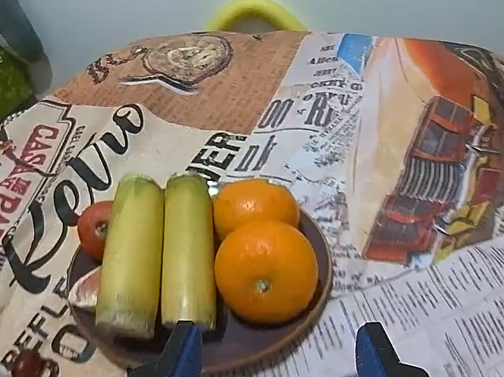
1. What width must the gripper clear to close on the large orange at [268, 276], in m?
0.061 m
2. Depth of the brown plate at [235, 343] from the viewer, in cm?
23.8 cm
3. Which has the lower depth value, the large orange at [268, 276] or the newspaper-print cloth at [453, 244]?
The large orange
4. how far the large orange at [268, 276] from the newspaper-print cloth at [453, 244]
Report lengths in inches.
6.1 in
